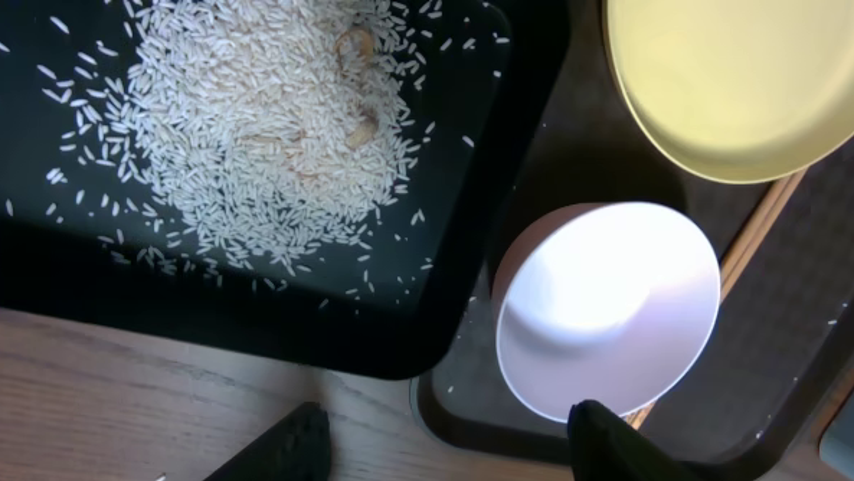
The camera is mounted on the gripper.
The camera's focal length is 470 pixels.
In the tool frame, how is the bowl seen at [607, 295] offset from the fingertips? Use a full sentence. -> Shift 3.7 inches to the right, 2.6 inches down and 6.5 inches forward.
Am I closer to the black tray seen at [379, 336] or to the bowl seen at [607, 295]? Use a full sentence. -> If you compare the black tray seen at [379, 336] and the bowl seen at [607, 295], the one nearest the gripper jaws is the black tray.
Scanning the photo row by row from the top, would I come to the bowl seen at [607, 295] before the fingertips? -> Yes.
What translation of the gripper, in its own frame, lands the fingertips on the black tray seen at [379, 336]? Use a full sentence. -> Move 1.4 inches to the left, 2.9 inches down and 5.3 inches forward.
